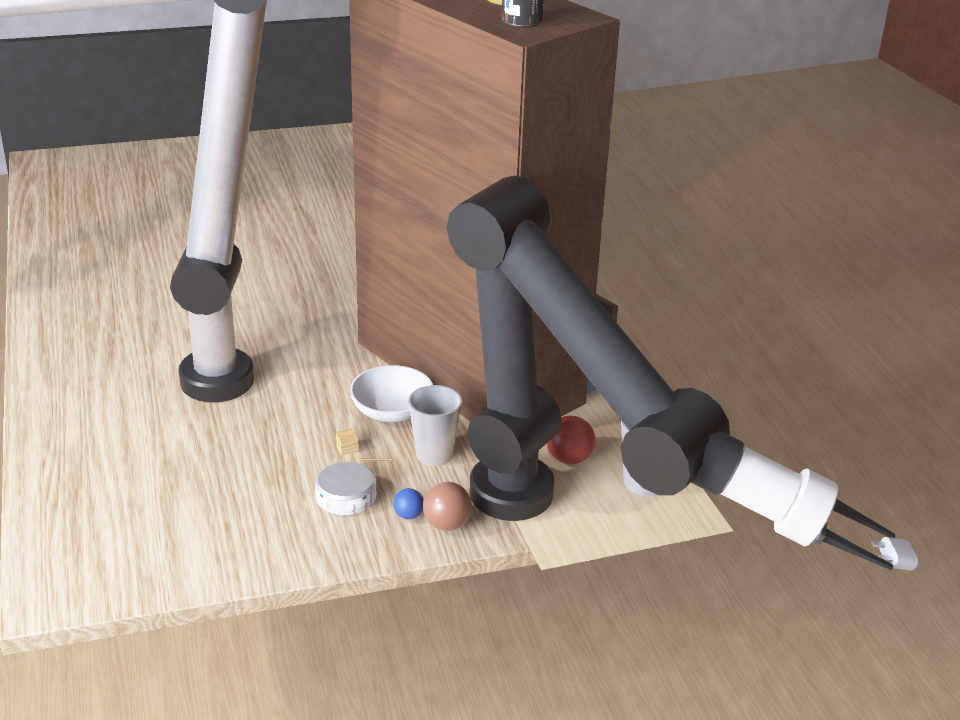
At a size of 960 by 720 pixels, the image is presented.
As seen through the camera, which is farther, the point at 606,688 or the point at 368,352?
the point at 606,688

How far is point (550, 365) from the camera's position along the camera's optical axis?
199.9 centimetres

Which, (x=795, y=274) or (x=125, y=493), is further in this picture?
(x=795, y=274)

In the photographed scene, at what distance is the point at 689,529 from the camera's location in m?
1.865

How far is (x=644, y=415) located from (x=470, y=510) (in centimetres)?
37.0

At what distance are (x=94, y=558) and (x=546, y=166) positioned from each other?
0.793 meters

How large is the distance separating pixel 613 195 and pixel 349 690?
2205 millimetres

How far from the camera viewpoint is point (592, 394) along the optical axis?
2129 mm

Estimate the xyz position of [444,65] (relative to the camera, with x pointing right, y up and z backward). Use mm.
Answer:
(-47, 394, -1801)

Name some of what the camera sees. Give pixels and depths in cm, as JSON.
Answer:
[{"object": "cup", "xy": [434, 423], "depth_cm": 191.2}, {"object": "ball", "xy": [447, 506], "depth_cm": 180.7}]

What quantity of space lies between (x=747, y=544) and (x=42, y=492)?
159.0 cm

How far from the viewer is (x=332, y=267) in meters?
2.441

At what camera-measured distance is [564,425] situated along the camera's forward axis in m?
1.949

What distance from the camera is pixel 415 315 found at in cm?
207.2

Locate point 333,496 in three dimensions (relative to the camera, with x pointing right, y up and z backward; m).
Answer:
(-0.201, -0.187, -1.851)

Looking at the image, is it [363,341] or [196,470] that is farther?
[363,341]

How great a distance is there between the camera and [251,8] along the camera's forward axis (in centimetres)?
173.8

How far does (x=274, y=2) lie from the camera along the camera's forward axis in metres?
4.337
